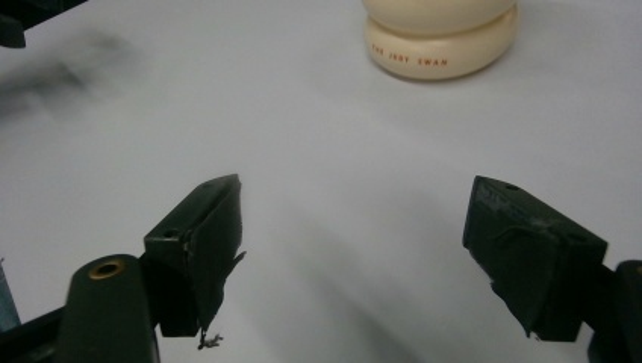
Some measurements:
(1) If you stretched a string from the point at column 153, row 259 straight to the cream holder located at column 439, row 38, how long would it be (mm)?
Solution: 196 mm
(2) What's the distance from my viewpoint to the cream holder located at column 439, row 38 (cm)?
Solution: 19.6 cm
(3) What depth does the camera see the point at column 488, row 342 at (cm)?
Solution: 12.7 cm
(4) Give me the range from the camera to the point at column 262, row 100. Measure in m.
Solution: 0.252 m
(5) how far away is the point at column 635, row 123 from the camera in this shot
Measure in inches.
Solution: 6.8 in
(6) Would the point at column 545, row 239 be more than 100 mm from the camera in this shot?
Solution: no
